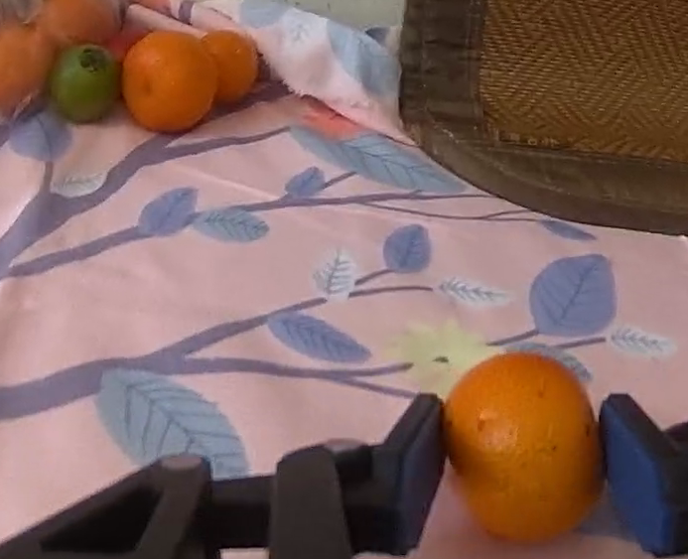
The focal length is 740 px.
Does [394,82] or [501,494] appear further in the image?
[394,82]

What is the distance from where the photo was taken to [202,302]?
207mm

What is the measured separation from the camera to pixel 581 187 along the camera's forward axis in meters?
0.28

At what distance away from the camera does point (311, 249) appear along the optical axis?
0.767 ft

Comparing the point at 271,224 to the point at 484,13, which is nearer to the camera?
the point at 271,224

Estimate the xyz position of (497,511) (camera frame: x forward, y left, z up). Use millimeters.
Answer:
(136, -28, -45)

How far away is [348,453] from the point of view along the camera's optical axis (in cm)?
11.3

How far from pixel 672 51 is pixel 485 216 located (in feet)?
0.48

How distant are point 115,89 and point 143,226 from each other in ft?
0.24

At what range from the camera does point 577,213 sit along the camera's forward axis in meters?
0.28

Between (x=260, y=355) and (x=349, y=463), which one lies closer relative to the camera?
(x=349, y=463)

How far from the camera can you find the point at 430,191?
10.79 inches

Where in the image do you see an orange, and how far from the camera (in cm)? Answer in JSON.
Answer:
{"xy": [521, 459], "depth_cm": 13.3}

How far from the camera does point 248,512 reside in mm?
102

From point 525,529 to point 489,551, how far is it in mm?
25

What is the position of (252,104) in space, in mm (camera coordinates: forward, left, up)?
(306, 40, 72)

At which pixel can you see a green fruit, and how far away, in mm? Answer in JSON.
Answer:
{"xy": [85, 83], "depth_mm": 262}

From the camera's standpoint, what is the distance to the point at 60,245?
0.21m

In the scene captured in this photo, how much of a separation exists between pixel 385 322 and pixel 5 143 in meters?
0.15
